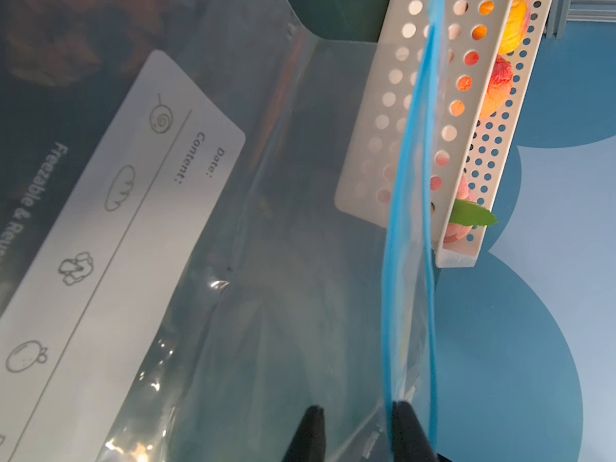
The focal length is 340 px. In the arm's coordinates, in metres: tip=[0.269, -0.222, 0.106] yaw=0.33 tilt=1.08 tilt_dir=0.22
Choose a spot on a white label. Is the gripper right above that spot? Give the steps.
White label: pixel (35, 408)
Going straight down, the gripper lands at: (155, 294)
Error right in the picture: about -0.042 m
Error up in the picture: about -0.010 m
Picture right, in the arm's axes = (cos(yaw), sin(yaw)) = (cos(0.33), sin(0.33)) = (0.946, 0.324)
Picture up, in the arm's axes = (-sin(yaw), cos(yaw)) = (-0.324, 0.946)
Move = error right * picture right + error up * picture up = -0.042 * (0.946, 0.324) + (-0.010) * (-0.324, 0.946) = (-0.036, -0.023) m
Goal = tip + move = (0.269, -0.222) + (-0.036, -0.023) = (0.233, -0.245) m
Distance to move = sqrt((-0.036)^2 + (-0.023)^2) = 0.043 m
Lined up (within 0.02 m)? 0.043 >= 0.02, so no
